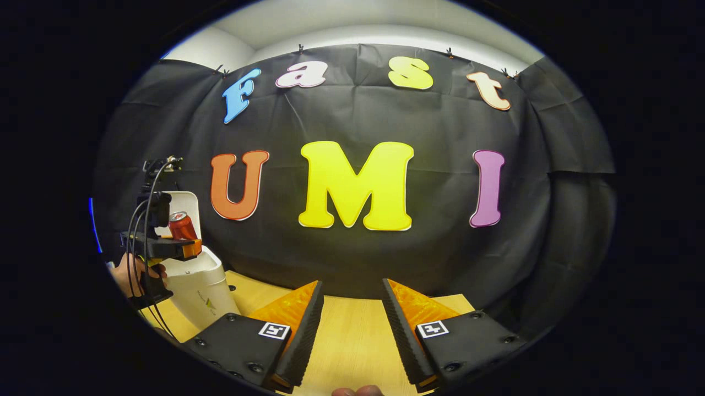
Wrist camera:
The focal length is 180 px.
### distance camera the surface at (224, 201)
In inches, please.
The depth is 24.0 inches.

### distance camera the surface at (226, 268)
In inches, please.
The depth is 26.8 inches.

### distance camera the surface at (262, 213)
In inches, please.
The depth is 23.4 inches.

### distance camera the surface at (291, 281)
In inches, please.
The depth is 24.9 inches.

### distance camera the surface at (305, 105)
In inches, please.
The depth is 22.3 inches.

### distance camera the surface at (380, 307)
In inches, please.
The depth is 22.3 inches.

